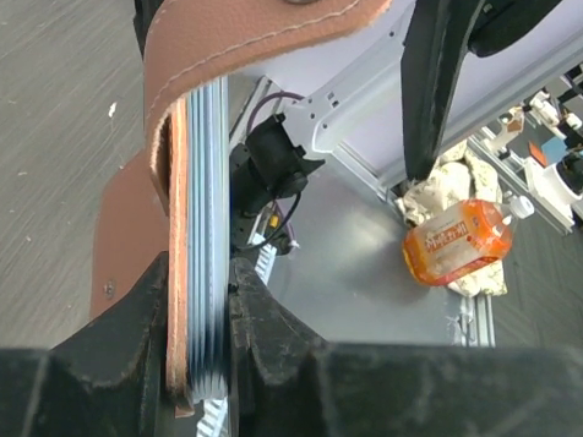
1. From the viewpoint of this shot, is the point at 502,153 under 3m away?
Yes
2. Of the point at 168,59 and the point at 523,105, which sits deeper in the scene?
The point at 523,105
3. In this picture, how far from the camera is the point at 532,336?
3.347m
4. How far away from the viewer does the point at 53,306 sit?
0.472m
